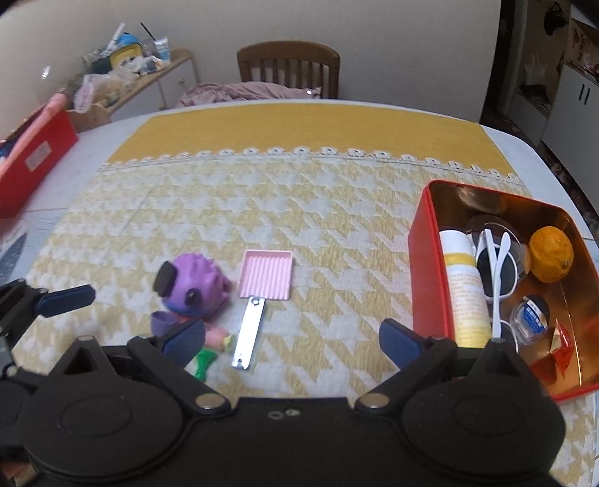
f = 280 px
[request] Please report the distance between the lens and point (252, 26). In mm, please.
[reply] 810 millimetres.
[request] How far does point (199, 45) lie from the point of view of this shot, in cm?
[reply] 87.5 centimetres.
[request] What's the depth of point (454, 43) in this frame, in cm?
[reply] 72.8 centimetres.
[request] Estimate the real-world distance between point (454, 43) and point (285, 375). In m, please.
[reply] 1.263 metres.
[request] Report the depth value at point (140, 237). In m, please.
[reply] 0.279 metres.
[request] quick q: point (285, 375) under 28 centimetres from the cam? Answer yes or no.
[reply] Yes.
